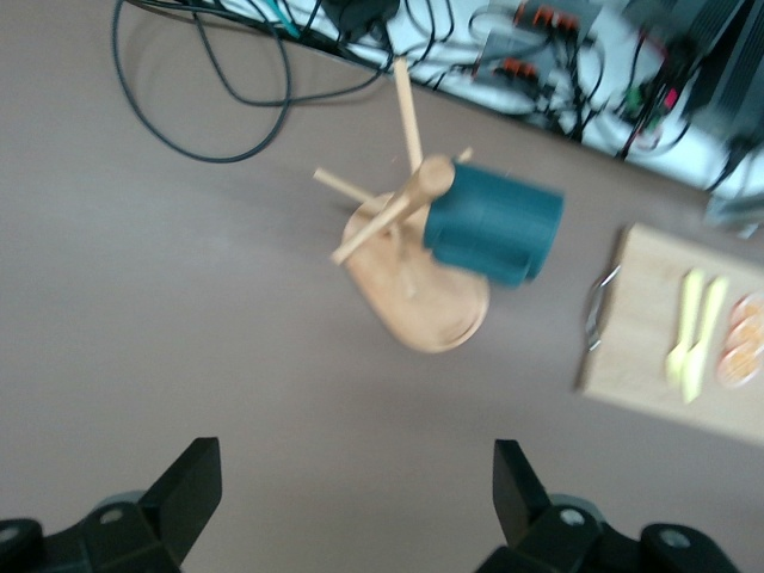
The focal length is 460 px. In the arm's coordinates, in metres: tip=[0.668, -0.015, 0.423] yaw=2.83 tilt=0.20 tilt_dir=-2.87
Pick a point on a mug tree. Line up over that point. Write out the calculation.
Mug tree: at (430, 306)
Spot straight below the gripper: (323, 348)
Offset right in the picture ≈ 0.137 m
Offset up in the picture ≈ 0.050 m
Picture right, in the arm's axes = (cos(yaw), sin(yaw)) = (cos(2.83), sin(2.83)) = (-0.952, 0.307)
Picture up, in the arm's axes = (-sin(yaw), cos(yaw)) = (-0.307, -0.952)
Move = offset right · picture right + offset up · picture up = 0.137 · (-0.952, 0.307) + 0.050 · (-0.307, -0.952) = (-0.146, -0.006) m
New position = tip + move = (0.668, -0.015) + (-0.146, -0.006) = (0.522, -0.021) m
Distance to move = √((-0.146)² + (-0.006)²) = 0.146 m
Lined up to begin with (within 0.02 m)? 0.146 ≥ 0.02, so no
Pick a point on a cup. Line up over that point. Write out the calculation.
Cup: at (492, 222)
Spot straight below the gripper: (323, 348)
Offset right in the picture ≈ 0.123 m
Offset up in the picture ≈ 0.117 m
Picture right, in the arm's axes = (cos(yaw), sin(yaw)) = (cos(2.83), sin(2.83)) = (-0.952, 0.307)
Picture up, in the arm's axes = (-sin(yaw), cos(yaw)) = (-0.307, -0.952)
Move = offset right · picture right + offset up · picture up = 0.123 · (-0.952, 0.307) + 0.117 · (-0.307, -0.952) = (-0.153, -0.074) m
New position = tip + move = (0.668, -0.015) + (-0.153, -0.074) = (0.515, -0.089) m
Distance to move = √((-0.153)² + (-0.074)²) = 0.170 m
Lined up to begin with (within 0.02 m)? 0.170 ≥ 0.02, so no
